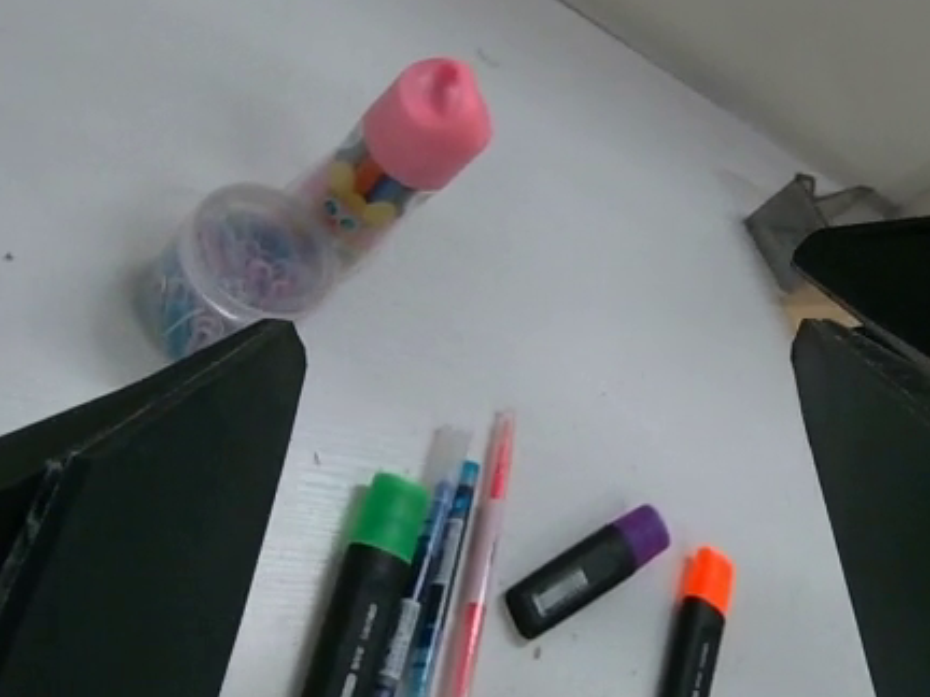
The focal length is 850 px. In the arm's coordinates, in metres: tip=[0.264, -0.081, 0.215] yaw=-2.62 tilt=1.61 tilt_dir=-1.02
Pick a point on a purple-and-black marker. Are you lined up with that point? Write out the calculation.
Purple-and-black marker: pixel (588, 571)
Spot straight below the gripper: (128, 624)
Gap right in the image ≈ 0.186 m
Gap up in the image ≈ 0.059 m
Image right, in the arm's axes = (cos(yaw), sin(yaw)) = (cos(-2.62), sin(-2.62)) = (-0.867, -0.498)
Image up, in the arm's axes = (-sin(yaw), cos(yaw)) = (0.498, -0.867)
Move = gap right · image right + gap up · image up = 0.186 · (-0.867, -0.498) + 0.059 · (0.498, -0.867) = (-0.132, -0.144) m
New position = tip + move = (0.264, -0.081) + (-0.132, -0.144) = (0.132, -0.225) m
Distance to move = √((-0.132)² + (-0.144)²) = 0.195 m
Lined up (within 0.02 m)? 0.195 ≥ 0.02, so no
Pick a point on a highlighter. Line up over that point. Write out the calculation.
Highlighter: pixel (369, 609)
Spot straight below the gripper: (128, 624)
Gap right in the image ≈ 0.077 m
Gap up in the image ≈ 0.017 m
Image right, in the arm's axes = (cos(yaw), sin(yaw)) = (cos(-2.62), sin(-2.62)) = (-0.867, -0.498)
Image up, in the arm's axes = (-sin(yaw), cos(yaw)) = (0.498, -0.867)
Move = gap right · image right + gap up · image up = 0.077 · (-0.867, -0.498) + 0.017 · (0.498, -0.867) = (-0.058, -0.053) m
New position = tip + move = (0.264, -0.081) + (-0.058, -0.053) = (0.206, -0.134) m
Distance to move = √((-0.058)² + (-0.053)²) = 0.079 m
Lined up before the move (within 0.02 m)? 0.079 ≥ 0.02, so no
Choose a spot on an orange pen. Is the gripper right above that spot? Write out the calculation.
Orange pen: pixel (481, 566)
Spot straight below the gripper: (128, 624)
Gap right in the image ≈ 0.130 m
Gap up in the image ≈ 0.048 m
Image right, in the arm's axes = (cos(yaw), sin(yaw)) = (cos(-2.62), sin(-2.62)) = (-0.867, -0.498)
Image up, in the arm's axes = (-sin(yaw), cos(yaw)) = (0.498, -0.867)
Move = gap right · image right + gap up · image up = 0.130 · (-0.867, -0.498) + 0.048 · (0.498, -0.867) = (-0.089, -0.106) m
New position = tip + move = (0.264, -0.081) + (-0.089, -0.106) = (0.175, -0.187) m
Distance to move = √((-0.089)² + (-0.106)²) = 0.138 m
Lined up (within 0.02 m)? 0.138 ≥ 0.02, so no
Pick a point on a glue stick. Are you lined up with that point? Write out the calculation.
Glue stick: pixel (414, 147)
Spot straight below the gripper: (128, 624)
Gap right in the image ≈ 0.014 m
Gap up in the image ≈ 0.141 m
Image right, in the arm's axes = (cos(yaw), sin(yaw)) = (cos(-2.62), sin(-2.62)) = (-0.867, -0.498)
Image up, in the arm's axes = (-sin(yaw), cos(yaw)) = (0.498, -0.867)
Move = gap right · image right + gap up · image up = 0.014 · (-0.867, -0.498) + 0.141 · (0.498, -0.867) = (0.058, -0.129) m
New position = tip + move = (0.264, -0.081) + (0.058, -0.129) = (0.322, -0.210) m
Distance to move = √(0.058² + (-0.129)²) = 0.141 m
Lined up (within 0.02 m)? 0.141 ≥ 0.02, so no
